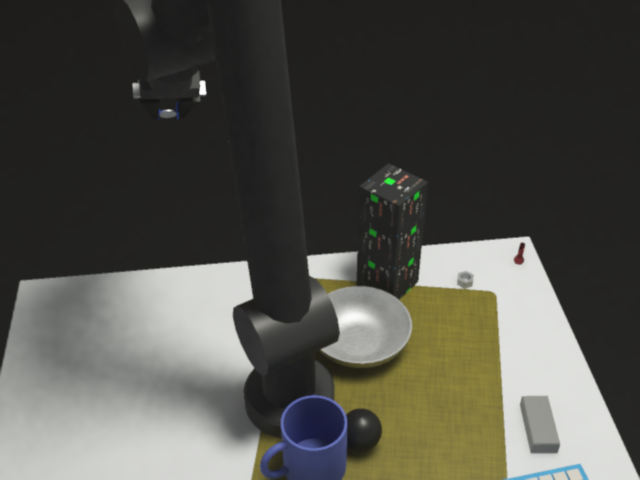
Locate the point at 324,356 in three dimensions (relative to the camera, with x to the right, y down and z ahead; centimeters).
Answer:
(0.7, 17.4, 126.2)

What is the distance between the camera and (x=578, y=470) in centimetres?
109.3

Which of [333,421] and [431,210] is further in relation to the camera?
[431,210]

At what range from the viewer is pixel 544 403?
116.7 cm

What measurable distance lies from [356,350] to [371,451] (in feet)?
0.58

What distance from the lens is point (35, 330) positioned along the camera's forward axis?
1308 mm

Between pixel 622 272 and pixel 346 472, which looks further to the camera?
pixel 622 272

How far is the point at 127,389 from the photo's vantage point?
4.005 ft

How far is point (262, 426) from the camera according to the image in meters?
1.15

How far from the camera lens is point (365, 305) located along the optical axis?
1.31m

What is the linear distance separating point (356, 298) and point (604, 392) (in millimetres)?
1058

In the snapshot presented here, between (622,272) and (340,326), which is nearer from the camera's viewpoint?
(340,326)

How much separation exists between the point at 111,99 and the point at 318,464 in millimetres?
2358

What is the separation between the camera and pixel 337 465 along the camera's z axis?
107.2 centimetres

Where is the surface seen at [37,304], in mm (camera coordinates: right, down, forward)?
(-452, 103, 1350)

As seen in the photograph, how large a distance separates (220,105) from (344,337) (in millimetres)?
1959

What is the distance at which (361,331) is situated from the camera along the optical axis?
4.244 feet
